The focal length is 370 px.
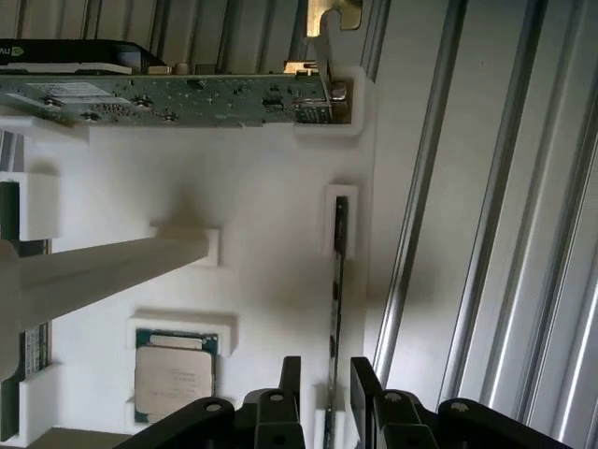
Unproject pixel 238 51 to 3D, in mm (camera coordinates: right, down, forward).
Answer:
(-33, -97, 200)

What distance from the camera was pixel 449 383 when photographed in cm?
20.4

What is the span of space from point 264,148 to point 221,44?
0.208 ft

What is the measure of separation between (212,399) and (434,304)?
14.0 centimetres

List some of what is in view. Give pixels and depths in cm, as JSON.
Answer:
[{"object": "processor chip", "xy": [176, 374], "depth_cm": 19.2}, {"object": "graphics card", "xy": [167, 98], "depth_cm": 14.1}, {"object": "ram", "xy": [336, 309], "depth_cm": 18.7}, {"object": "white holder", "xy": [176, 253], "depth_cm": 15.3}]

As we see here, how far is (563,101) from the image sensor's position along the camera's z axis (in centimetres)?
18.7

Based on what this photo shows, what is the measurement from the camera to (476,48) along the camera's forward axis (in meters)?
0.189

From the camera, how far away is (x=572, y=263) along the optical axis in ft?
0.633

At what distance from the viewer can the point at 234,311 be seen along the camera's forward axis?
0.202m

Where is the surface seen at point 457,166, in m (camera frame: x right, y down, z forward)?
(0.084, -0.033, 0.194)

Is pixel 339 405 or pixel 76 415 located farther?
pixel 76 415

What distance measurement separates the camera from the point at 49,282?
81 mm

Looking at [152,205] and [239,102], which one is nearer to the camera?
[239,102]

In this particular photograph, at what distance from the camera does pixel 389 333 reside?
0.204 m

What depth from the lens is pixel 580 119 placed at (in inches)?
7.36

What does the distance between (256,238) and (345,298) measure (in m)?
0.058

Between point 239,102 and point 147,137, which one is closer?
point 239,102

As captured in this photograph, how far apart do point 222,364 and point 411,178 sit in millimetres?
145
